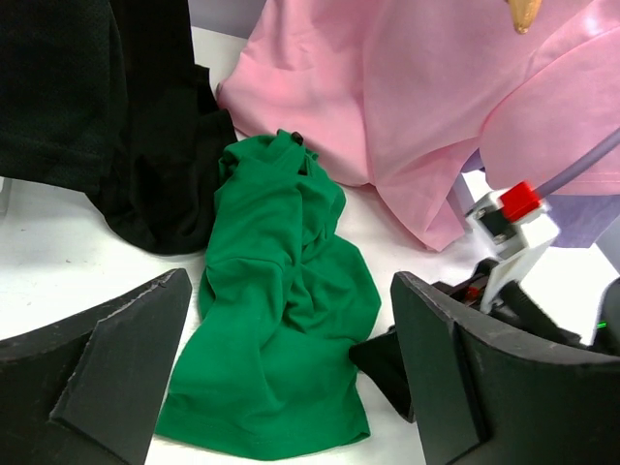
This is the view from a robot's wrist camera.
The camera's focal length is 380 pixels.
Measure how far the green t-shirt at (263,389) is from the gripper's fingertips. (Unit: m)
Roughly 0.154 meters.
What forward distance along the approach axis separates the fingertips from the black garment at (112,118)? (Unit: m)
0.072 meters from the fingertips.
Which way is the pink shirt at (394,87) from the gripper, left or right?
From what I can see, right.
How far do the fingertips need to slide left or right to match up with the black garment at (112,118)? (Unit: m)
Best guess: 0.084 meters to the left.
What is the projected distance from the fingertips to the pink shirt along the approach direction? (Unit: m)
0.333 meters more.
